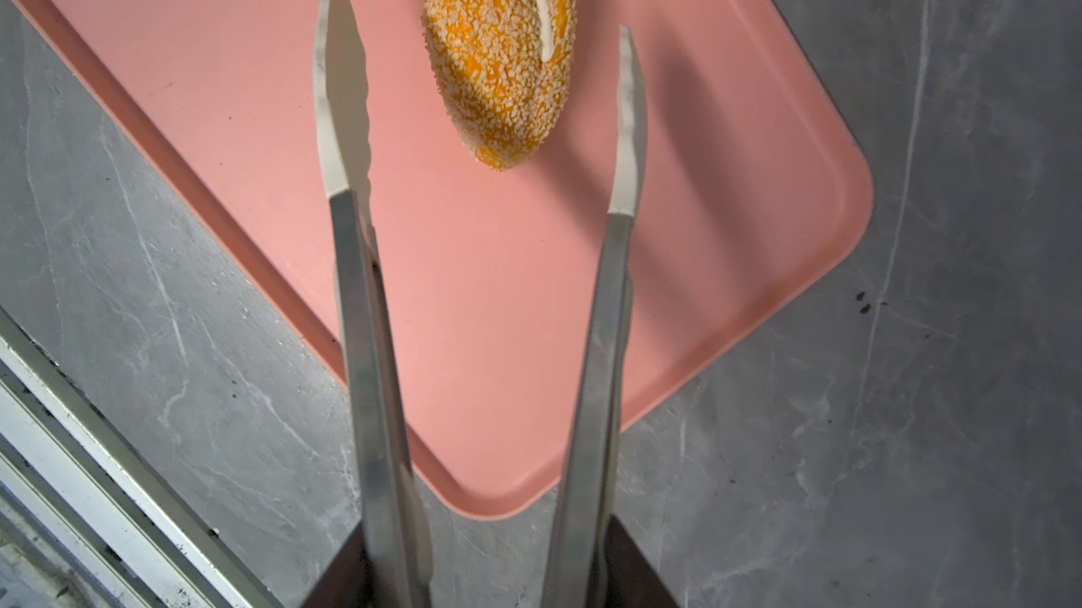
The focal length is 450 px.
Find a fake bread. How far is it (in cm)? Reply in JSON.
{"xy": [497, 31], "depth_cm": 16.8}
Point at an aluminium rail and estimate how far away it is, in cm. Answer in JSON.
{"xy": [20, 344], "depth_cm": 25.0}
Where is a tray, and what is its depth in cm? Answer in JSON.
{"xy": [229, 66], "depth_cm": 22.2}
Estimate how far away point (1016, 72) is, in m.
0.228
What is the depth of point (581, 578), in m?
0.077
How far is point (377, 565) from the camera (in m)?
0.076
